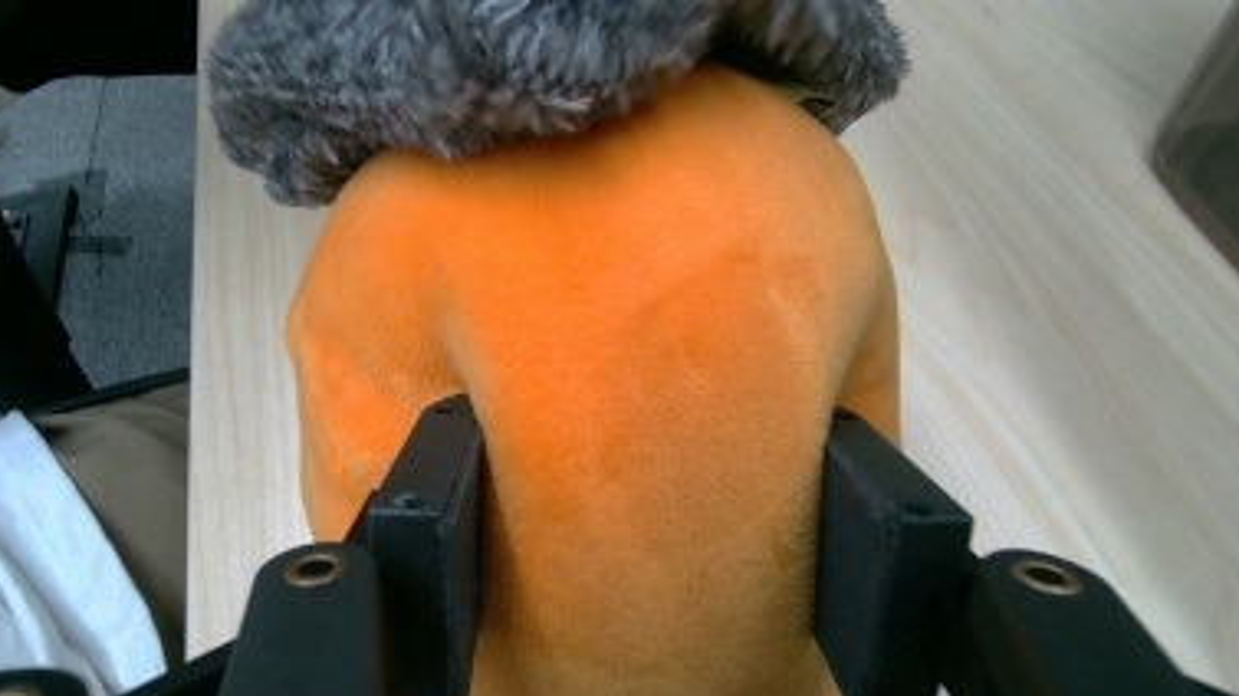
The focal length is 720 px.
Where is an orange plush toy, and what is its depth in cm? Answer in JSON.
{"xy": [596, 257], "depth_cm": 8.2}
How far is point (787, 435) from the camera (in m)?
0.081
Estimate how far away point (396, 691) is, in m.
0.073
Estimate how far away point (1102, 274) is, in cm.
23.1
